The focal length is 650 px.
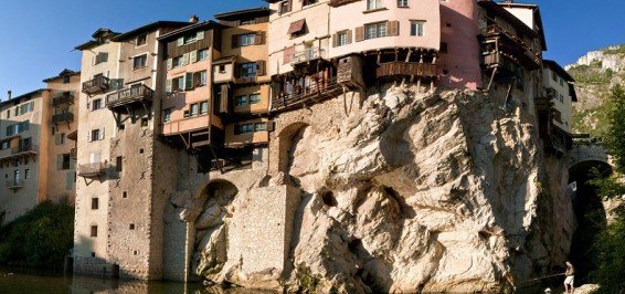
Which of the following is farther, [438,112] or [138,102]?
[138,102]

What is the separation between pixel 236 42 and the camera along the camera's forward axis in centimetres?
5714

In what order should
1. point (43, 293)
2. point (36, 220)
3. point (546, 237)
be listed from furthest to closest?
point (36, 220) → point (546, 237) → point (43, 293)

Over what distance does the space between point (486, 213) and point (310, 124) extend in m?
15.2

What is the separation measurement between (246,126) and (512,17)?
81.1 ft

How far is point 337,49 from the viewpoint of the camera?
50255 millimetres

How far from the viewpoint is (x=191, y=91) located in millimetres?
56701

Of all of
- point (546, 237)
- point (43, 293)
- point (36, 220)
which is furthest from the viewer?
point (36, 220)

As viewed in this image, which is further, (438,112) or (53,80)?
(53,80)

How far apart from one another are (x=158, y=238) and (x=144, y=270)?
2923 mm

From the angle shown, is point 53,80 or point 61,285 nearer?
point 61,285

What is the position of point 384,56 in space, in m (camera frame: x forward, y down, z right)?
(49.24, -6.84, 5.50)

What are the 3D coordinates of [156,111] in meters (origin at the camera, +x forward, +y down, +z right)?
(57.85, -3.21, -13.99)

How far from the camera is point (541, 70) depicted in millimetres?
61684

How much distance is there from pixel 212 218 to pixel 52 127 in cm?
3265

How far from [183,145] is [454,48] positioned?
25.0 m

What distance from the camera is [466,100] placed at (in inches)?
1930

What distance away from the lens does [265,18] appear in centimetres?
5689

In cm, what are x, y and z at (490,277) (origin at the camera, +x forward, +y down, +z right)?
(4436, 890, 1213)

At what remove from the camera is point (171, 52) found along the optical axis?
195 ft

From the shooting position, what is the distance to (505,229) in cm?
4762

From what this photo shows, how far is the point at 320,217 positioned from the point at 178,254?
14830 millimetres

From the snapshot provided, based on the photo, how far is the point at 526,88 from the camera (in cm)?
5559
